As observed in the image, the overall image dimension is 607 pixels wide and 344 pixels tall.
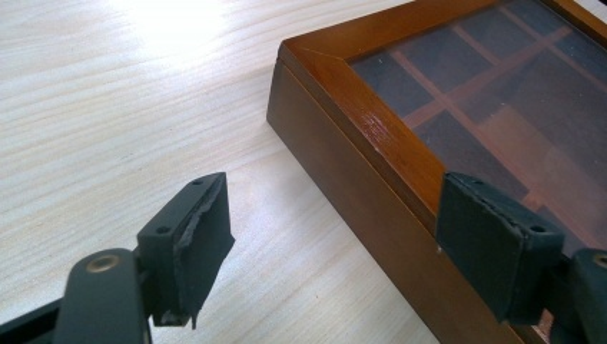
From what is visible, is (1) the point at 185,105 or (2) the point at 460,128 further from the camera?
(1) the point at 185,105

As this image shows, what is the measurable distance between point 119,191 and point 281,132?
0.307 feet

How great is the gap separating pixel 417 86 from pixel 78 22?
225mm

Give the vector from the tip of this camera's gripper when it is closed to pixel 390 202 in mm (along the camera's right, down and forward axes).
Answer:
(30, 7, 29)

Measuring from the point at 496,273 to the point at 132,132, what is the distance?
0.600ft

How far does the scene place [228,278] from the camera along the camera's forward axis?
0.491 feet

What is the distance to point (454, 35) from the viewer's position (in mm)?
206

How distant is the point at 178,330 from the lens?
5.30 inches

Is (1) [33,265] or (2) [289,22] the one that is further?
(2) [289,22]

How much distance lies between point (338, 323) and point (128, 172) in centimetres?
13.3

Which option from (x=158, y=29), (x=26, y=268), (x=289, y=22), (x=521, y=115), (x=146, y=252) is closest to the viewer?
(x=146, y=252)

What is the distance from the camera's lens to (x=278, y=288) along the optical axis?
5.99 inches

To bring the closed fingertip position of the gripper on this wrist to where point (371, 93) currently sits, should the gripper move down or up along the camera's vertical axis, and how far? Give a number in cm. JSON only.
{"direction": "up", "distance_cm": 4.6}

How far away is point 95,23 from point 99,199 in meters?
0.135

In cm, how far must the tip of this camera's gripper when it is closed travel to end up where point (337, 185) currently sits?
5.6

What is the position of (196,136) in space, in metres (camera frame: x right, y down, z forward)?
(-0.063, -0.021, 0.184)

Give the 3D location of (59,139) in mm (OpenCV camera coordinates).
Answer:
(-131, -17, 166)

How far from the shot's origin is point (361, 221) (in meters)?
0.166

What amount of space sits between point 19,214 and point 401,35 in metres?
0.220

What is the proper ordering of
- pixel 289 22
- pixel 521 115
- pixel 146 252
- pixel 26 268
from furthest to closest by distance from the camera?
pixel 289 22
pixel 521 115
pixel 26 268
pixel 146 252

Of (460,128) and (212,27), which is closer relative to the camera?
(460,128)

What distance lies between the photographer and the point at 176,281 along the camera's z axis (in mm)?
65

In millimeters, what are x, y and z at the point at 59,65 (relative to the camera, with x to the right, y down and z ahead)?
(-150, -66, 189)

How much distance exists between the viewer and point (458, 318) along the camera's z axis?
128mm

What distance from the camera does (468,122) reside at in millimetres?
169

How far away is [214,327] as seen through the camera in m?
0.138

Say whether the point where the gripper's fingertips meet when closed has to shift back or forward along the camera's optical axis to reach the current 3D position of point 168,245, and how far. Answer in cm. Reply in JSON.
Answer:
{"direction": "back", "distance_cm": 5.1}
